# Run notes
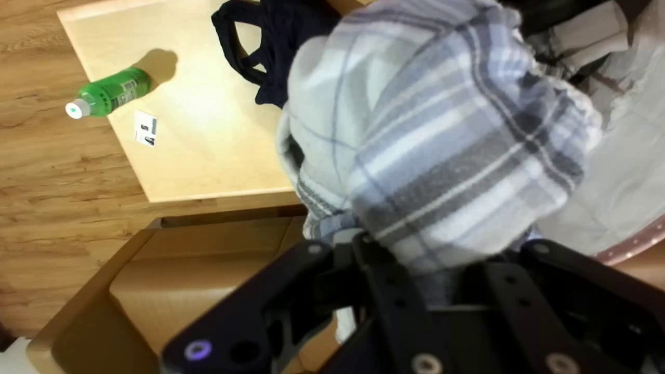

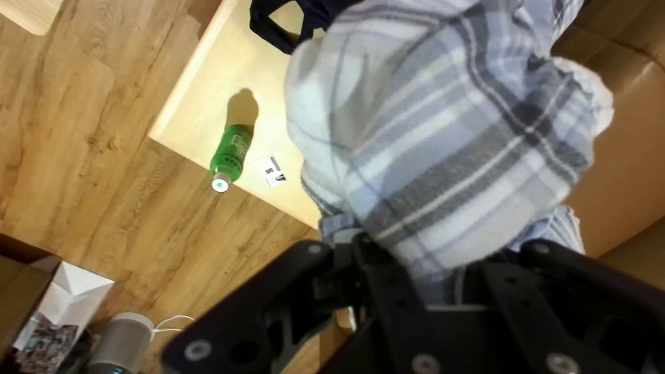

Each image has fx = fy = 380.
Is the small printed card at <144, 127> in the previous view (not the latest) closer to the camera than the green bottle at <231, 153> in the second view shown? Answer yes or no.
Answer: No.
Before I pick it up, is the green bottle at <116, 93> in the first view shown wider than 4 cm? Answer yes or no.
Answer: Yes.
